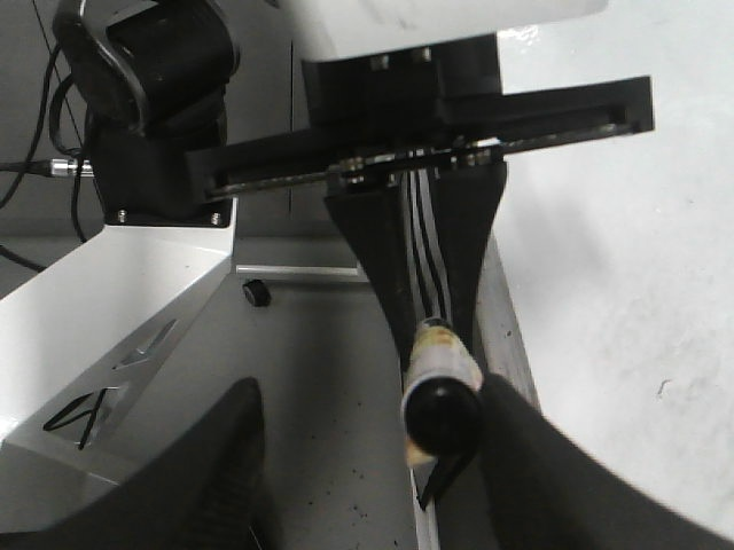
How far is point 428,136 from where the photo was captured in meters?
0.184

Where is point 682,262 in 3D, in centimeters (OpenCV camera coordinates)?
(14.0, 0.0, 25.5)

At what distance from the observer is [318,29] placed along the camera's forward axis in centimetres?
11.8

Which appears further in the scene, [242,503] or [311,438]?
[311,438]

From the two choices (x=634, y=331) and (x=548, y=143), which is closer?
(x=548, y=143)

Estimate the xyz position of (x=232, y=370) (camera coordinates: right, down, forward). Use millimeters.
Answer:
(-303, 234, 1222)

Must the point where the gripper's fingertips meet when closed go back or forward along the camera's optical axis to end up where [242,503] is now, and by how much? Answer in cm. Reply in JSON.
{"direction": "back", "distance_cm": 2.3}

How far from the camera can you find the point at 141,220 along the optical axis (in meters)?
0.441

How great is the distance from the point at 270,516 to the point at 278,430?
0.533ft

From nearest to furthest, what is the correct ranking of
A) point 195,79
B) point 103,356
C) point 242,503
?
point 242,503 < point 195,79 < point 103,356

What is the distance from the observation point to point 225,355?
1242 mm

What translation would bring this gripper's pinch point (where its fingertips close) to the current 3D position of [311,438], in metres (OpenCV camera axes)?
(-0.121, 0.319, 1.009)

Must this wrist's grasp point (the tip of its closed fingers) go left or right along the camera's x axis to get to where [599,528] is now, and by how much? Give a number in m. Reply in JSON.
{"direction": "right", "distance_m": 0.025}

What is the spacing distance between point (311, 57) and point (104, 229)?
1.211 ft

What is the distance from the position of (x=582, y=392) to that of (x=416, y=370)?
0.538ft

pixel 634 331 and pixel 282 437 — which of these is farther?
pixel 282 437

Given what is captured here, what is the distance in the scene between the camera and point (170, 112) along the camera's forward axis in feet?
1.179

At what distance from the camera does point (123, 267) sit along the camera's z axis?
43.5 cm

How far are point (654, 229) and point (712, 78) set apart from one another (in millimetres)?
88

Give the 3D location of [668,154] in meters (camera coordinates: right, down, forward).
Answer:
(0.149, -0.055, 0.285)

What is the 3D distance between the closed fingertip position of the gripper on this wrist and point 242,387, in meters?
0.029

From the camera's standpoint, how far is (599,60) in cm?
34.7

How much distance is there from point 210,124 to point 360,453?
0.860 m

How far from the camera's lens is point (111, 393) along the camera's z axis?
0.468 m

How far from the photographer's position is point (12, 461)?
1.251 ft

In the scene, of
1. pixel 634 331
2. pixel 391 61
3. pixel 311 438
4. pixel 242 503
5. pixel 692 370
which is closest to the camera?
pixel 242 503

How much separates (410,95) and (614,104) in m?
0.071
